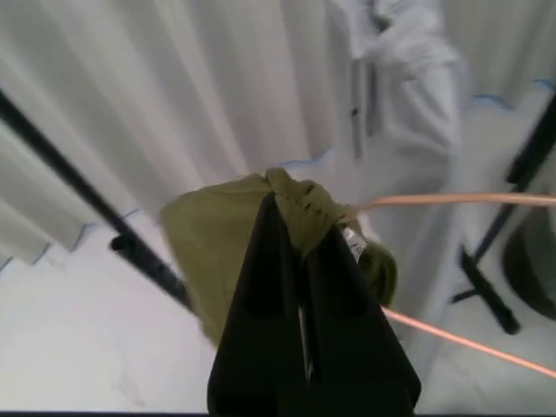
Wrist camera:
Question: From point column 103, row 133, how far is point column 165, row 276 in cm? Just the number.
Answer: 69.5

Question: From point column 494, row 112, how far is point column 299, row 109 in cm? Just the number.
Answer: 80.7

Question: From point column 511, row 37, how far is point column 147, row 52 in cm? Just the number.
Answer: 117.1

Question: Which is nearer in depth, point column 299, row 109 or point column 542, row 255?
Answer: point column 542, row 255

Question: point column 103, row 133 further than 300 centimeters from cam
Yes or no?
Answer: no

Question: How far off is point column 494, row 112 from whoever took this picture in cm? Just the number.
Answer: 151.2

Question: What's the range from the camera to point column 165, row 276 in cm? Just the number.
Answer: 63.3

